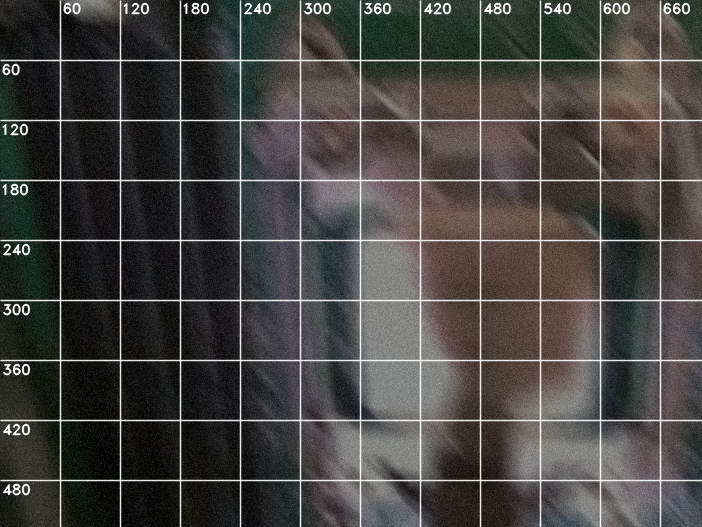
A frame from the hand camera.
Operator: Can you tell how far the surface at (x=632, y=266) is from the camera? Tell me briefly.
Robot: The surface at (x=632, y=266) sits about 14.2 centimeters away.
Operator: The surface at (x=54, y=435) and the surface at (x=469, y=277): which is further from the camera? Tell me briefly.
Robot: It's the surface at (x=54, y=435).
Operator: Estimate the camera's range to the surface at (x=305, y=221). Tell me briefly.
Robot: It's about 15.1 centimeters away.
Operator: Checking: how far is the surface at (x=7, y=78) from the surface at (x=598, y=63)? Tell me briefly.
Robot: ~10.3 centimeters
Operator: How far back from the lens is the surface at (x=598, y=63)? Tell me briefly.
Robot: Somewhere near 13.6 centimeters.
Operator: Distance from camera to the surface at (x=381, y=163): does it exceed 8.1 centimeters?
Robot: Yes.
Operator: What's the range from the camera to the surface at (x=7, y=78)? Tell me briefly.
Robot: 15.5 centimeters, roughly.
